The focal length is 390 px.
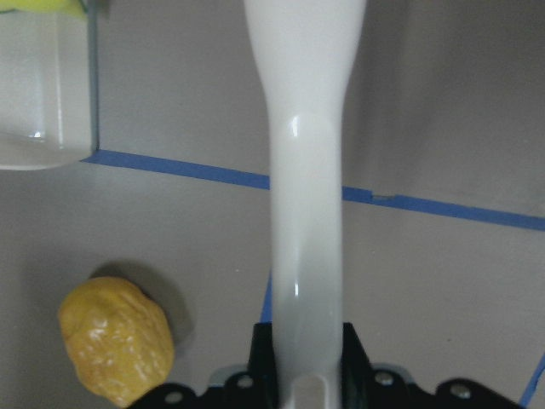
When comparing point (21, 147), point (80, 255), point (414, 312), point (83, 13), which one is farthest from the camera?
point (414, 312)

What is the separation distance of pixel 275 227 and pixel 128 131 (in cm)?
16.4

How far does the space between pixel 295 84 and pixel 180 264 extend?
200 mm

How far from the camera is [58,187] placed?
26.0 cm

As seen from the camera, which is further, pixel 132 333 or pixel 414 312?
pixel 414 312

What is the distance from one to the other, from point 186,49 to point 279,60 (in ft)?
0.45

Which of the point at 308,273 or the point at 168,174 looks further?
the point at 168,174

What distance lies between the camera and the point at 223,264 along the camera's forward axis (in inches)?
11.24

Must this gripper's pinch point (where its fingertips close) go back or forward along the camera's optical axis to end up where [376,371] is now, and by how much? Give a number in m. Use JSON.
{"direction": "back", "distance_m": 0.043}

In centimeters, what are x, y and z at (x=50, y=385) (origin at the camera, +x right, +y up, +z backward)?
(-18.4, -14.9, -31.8)

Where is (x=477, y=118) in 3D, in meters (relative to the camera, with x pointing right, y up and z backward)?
(0.130, 0.054, -0.256)

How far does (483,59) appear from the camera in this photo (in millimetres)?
243

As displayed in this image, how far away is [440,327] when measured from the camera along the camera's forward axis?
0.31 meters

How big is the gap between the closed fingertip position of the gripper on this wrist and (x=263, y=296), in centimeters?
13.9

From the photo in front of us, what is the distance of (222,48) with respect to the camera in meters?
0.23

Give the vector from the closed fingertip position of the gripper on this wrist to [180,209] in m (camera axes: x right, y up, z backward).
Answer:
(-0.078, 0.055, -0.110)

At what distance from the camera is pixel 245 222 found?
0.902 feet

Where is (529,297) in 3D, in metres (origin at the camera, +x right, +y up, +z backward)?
(0.196, -0.075, -0.306)

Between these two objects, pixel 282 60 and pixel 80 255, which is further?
pixel 80 255

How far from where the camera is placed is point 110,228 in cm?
27.2

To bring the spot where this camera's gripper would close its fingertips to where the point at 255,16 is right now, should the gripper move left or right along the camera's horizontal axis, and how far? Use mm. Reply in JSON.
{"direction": "left", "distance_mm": 18}

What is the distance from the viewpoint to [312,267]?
121 mm

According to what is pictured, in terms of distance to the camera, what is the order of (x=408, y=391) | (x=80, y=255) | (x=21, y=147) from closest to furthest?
(x=408, y=391) → (x=21, y=147) → (x=80, y=255)

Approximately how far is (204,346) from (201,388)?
43mm

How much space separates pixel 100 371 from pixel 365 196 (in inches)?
8.16

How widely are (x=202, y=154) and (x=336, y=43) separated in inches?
6.13

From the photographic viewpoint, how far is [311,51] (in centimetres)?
11.5
